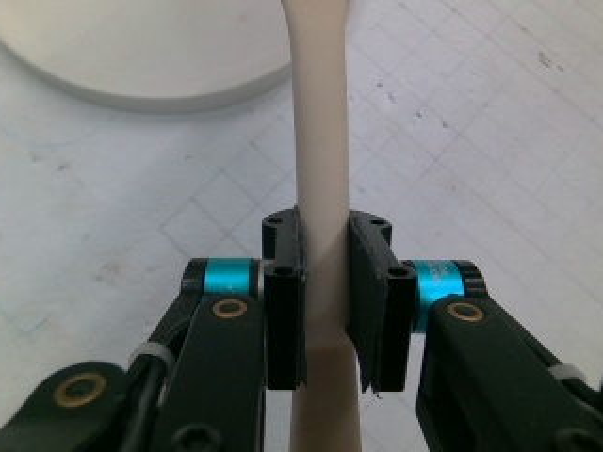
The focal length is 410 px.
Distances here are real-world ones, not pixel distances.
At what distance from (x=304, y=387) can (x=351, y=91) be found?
0.540 feet

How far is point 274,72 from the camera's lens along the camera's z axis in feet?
0.658

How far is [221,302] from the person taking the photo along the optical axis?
0.069m

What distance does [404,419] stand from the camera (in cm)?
17.8

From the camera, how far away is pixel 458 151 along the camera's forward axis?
0.211 m

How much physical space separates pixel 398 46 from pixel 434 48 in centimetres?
2.0

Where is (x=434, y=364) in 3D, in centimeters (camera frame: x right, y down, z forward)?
(2.2, 2.3, 6.9)

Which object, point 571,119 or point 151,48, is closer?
point 151,48

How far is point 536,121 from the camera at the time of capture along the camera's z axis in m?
0.220

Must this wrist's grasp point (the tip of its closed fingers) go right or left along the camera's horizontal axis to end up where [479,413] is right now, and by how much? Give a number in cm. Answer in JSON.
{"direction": "right", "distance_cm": 1.8}

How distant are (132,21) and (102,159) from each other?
0.071 meters

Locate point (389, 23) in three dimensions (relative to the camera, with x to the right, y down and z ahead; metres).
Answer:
(0.048, -0.111, 0.226)

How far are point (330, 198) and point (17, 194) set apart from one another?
16.4 cm

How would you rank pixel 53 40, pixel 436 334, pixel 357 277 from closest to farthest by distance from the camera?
pixel 436 334, pixel 357 277, pixel 53 40

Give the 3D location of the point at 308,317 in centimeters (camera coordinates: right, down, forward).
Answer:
(0.1, 2.1, 9.2)

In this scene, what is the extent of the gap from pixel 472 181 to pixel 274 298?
6.54 inches

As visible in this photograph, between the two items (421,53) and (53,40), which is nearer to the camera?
(53,40)

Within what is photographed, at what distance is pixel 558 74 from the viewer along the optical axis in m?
0.229

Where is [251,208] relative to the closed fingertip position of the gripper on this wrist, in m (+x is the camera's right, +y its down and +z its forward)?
(-0.029, -0.016, 0.079)

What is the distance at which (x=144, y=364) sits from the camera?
60 mm

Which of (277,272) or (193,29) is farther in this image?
(193,29)

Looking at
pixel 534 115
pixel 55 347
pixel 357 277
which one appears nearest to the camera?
pixel 357 277

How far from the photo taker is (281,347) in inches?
2.95

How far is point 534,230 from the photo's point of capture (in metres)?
0.205

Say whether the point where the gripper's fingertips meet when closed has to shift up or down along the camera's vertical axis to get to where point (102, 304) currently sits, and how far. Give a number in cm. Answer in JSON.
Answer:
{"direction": "down", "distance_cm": 2.7}

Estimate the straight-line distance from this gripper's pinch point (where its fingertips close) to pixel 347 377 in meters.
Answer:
0.036

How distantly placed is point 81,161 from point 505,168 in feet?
0.688
